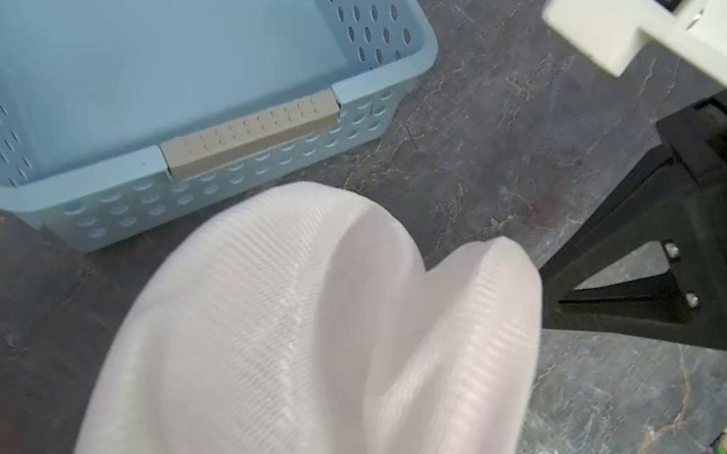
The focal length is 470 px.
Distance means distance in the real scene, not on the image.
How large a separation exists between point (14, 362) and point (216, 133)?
15.2 cm

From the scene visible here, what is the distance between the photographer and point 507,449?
3.09 inches

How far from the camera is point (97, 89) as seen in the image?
29.8cm

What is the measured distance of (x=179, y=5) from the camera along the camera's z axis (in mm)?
329

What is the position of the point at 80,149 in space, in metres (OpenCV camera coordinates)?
(-0.157, -0.038, 0.283)

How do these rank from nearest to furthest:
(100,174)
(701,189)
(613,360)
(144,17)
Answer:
1. (701,189)
2. (100,174)
3. (613,360)
4. (144,17)

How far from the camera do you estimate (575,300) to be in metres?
0.183

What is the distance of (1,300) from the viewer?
25.0 centimetres

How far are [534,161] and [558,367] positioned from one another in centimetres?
14.0

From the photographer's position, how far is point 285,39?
0.335m

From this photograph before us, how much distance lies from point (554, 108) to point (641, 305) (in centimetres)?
22.9

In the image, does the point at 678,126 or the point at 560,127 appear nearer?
the point at 678,126

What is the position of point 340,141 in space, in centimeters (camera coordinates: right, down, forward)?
(-1.3, -4.6, 29.6)

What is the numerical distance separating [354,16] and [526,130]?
0.143m

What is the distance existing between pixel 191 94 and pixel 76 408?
0.586 ft

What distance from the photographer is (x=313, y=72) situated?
0.329 m

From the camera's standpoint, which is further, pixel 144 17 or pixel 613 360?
pixel 144 17

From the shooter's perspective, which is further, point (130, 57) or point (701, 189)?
point (130, 57)

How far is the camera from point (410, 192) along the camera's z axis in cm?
31.7

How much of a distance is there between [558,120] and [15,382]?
14.70 inches

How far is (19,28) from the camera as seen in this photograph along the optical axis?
0.302 metres

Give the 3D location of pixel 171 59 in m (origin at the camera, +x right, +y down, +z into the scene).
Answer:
(-0.116, -0.093, 0.314)

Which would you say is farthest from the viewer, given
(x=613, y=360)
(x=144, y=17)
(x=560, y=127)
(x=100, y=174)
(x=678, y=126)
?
(x=560, y=127)
